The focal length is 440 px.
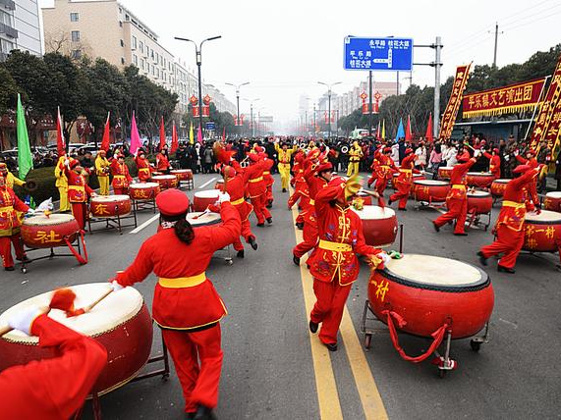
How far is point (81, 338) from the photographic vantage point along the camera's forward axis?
178 centimetres

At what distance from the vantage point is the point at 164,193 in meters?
3.01

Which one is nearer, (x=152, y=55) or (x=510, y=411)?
(x=510, y=411)

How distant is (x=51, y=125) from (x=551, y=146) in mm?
38552

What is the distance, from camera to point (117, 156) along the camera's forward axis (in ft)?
39.2

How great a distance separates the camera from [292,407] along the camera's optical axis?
321cm

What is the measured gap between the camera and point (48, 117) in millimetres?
36197

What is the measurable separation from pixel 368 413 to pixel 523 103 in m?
18.4

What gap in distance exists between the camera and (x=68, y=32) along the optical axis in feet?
188

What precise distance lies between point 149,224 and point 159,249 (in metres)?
7.89

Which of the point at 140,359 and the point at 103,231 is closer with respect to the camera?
the point at 140,359

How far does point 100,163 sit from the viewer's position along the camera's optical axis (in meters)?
12.1

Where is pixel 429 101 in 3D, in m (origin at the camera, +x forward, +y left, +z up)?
(42.80, -14.59, 10.61)

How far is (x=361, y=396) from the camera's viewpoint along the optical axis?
3.33 meters

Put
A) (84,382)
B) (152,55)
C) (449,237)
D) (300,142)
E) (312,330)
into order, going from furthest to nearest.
(152,55) > (300,142) > (449,237) > (312,330) > (84,382)

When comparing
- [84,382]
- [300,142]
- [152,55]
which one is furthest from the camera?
[152,55]

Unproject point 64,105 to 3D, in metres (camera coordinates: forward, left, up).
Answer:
(25.77, 12.73, 6.16)

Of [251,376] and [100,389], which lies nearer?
[100,389]

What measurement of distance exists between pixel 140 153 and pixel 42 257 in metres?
6.52

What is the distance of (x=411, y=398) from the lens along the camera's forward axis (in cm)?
329

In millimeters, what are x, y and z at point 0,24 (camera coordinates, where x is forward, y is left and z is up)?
(36942, 23648, 15723)

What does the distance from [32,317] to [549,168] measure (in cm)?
1912

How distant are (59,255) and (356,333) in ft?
17.3
